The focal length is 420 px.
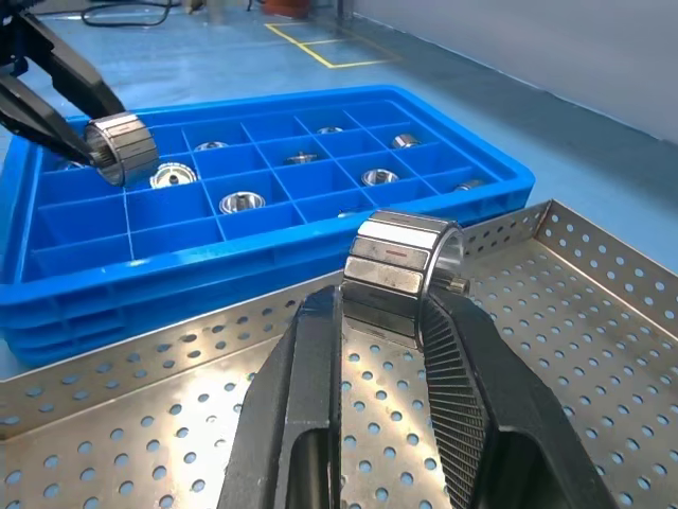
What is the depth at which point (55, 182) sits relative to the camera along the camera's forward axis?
1.064 ft

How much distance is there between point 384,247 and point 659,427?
242 mm

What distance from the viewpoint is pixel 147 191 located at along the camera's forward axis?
319 millimetres

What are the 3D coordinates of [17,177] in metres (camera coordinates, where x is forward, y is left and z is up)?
(0.292, 0.226, 0.056)

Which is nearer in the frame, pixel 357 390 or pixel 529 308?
pixel 357 390

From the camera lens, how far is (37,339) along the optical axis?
229mm

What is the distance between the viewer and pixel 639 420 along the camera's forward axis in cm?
24.2

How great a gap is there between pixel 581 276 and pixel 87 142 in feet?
1.171

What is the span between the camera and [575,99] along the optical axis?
2.097 ft

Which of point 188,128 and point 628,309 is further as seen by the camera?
point 188,128

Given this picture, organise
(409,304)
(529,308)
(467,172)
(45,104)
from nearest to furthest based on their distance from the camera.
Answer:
(409,304) → (45,104) → (529,308) → (467,172)

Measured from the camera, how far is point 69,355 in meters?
0.244

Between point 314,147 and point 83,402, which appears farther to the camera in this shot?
point 314,147

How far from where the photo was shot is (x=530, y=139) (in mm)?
535

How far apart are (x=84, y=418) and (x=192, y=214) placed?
0.170m

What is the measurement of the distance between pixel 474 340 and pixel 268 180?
307 mm

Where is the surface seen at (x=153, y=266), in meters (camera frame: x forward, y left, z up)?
(0.229, 0.100, -0.006)

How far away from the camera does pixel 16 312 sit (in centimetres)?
21.4

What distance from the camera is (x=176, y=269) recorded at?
0.234 meters

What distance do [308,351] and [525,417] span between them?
0.114 ft

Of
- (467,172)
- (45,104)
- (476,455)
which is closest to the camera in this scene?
(476,455)

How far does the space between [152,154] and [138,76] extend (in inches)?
20.57

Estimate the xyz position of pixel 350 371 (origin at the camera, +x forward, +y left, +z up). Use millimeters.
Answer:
(253, -9, -70)
